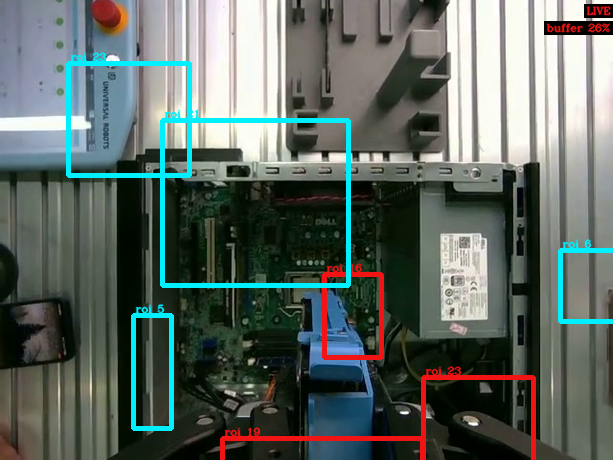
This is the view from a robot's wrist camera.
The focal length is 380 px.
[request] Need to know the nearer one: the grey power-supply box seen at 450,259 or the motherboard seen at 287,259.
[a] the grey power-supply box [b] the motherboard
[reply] [a] the grey power-supply box
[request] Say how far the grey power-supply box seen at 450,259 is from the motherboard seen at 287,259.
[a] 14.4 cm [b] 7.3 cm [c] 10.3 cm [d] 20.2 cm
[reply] [d] 20.2 cm
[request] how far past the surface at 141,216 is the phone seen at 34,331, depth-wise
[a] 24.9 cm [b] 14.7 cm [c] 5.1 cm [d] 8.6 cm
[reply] [b] 14.7 cm
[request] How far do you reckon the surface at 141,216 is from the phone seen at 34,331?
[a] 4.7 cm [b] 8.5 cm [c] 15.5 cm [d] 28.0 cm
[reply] [d] 28.0 cm
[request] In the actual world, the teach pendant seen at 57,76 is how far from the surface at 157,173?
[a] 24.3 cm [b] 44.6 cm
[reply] [a] 24.3 cm
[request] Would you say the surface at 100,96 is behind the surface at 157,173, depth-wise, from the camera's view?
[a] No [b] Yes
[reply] [b] Yes
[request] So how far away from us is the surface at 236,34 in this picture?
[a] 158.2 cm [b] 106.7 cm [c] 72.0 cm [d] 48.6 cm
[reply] [d] 48.6 cm
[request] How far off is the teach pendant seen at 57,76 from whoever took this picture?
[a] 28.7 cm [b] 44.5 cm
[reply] [b] 44.5 cm
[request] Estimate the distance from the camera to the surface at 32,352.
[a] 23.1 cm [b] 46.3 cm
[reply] [b] 46.3 cm
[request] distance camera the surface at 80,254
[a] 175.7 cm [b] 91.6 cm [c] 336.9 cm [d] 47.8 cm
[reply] [d] 47.8 cm
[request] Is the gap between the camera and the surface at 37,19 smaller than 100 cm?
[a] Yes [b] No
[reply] [a] Yes
